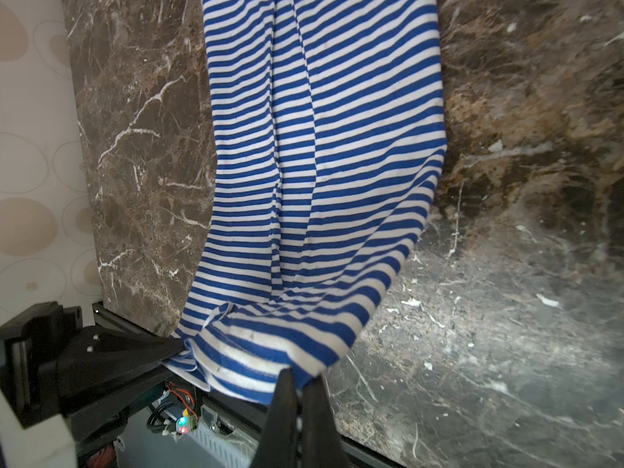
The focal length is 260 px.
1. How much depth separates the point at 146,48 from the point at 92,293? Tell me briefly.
24.3cm more distance.
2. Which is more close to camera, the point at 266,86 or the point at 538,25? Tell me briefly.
the point at 538,25
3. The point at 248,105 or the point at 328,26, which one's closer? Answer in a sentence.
That's the point at 328,26.
